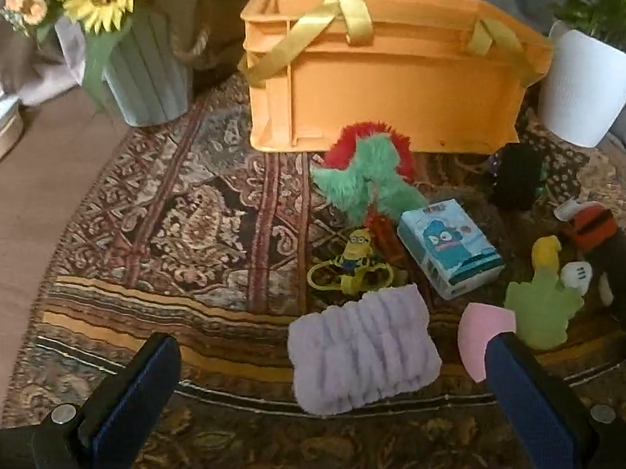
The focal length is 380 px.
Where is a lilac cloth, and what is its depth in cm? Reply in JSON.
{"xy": [362, 352], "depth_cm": 18.5}
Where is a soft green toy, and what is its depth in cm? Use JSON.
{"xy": [542, 303], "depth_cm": 22.0}
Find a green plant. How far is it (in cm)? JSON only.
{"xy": [616, 14], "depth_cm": 30.5}
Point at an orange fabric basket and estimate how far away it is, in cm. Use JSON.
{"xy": [444, 69], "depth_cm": 30.9}
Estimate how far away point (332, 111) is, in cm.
34.2
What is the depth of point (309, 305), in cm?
25.1
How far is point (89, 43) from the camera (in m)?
0.267
